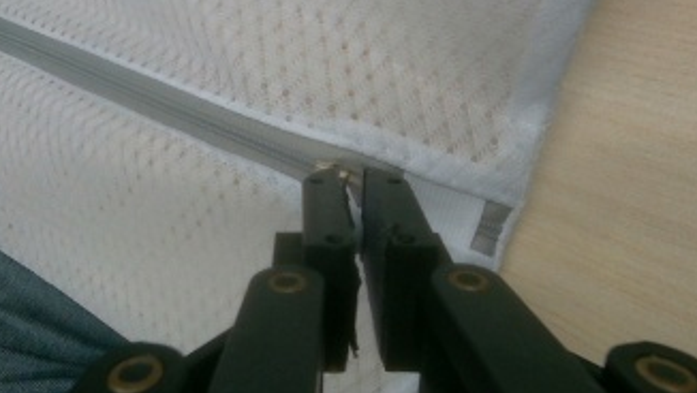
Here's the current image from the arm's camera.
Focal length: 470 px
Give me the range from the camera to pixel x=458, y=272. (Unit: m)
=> Roughly 0.074 m
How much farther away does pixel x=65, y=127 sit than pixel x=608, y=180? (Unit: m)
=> Roughly 0.048 m
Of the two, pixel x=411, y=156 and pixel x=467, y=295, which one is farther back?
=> Pixel x=411, y=156
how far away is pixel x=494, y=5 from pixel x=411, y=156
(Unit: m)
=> Roughly 0.049 m
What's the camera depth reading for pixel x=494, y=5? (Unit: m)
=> Roughly 0.131 m
